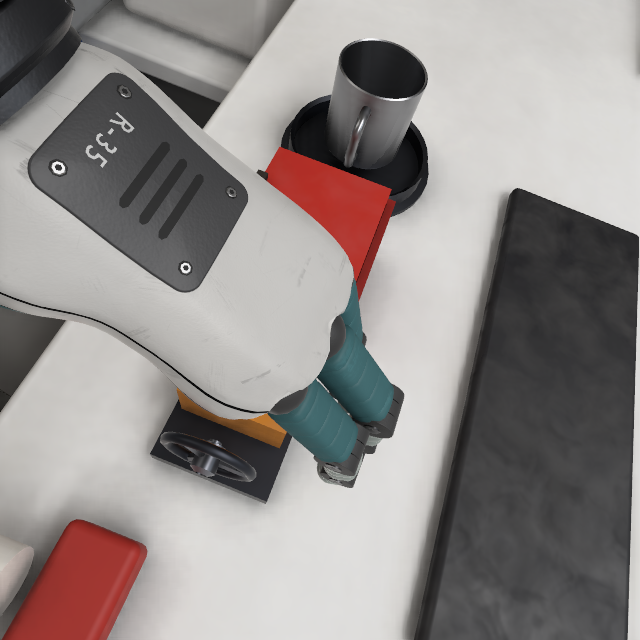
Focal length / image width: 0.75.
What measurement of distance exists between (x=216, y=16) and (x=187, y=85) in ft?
0.472

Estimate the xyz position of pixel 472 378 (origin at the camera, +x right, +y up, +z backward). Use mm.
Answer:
(161, -62, -515)

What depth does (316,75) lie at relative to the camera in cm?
71.1

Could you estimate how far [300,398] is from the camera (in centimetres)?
13.3

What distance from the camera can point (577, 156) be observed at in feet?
2.392

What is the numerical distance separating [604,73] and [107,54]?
97.7cm

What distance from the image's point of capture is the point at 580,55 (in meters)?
0.853

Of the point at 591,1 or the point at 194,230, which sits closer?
the point at 194,230

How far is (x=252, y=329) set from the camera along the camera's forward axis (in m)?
0.118

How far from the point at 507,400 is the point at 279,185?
0.316m

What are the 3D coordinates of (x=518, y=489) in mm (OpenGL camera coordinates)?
(188, -160, -461)

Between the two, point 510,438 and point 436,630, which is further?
point 510,438

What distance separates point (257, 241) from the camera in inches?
4.87

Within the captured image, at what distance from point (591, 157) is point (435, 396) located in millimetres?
486

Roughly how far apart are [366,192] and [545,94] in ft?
1.637

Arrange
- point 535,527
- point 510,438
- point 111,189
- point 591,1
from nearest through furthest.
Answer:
point 111,189 → point 535,527 → point 510,438 → point 591,1

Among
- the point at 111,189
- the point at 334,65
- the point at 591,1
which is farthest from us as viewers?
the point at 591,1

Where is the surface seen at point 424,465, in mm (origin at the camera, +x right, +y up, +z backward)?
(103, -143, -479)

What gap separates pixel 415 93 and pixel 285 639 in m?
0.564

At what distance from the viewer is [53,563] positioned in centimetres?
35.0

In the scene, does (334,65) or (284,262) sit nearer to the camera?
(284,262)

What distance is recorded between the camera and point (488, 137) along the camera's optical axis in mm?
714

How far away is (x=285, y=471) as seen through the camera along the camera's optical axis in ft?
1.490
